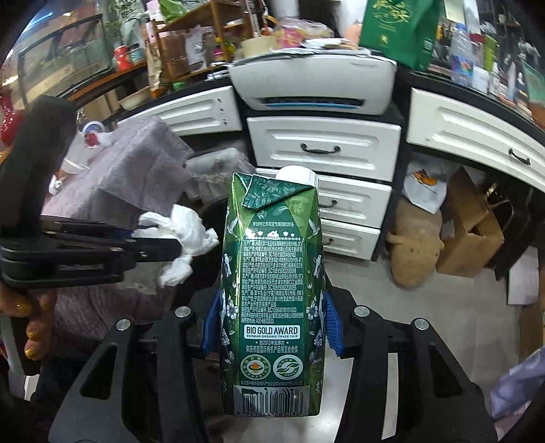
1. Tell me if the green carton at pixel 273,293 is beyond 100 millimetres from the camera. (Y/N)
N
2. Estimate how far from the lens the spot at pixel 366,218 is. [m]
about 0.635 metres
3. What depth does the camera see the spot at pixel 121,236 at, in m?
about 0.142 metres
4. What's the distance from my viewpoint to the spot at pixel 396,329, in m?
about 0.065 metres
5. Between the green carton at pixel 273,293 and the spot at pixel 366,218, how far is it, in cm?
about 63.1 centimetres
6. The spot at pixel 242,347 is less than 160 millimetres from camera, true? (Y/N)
Y
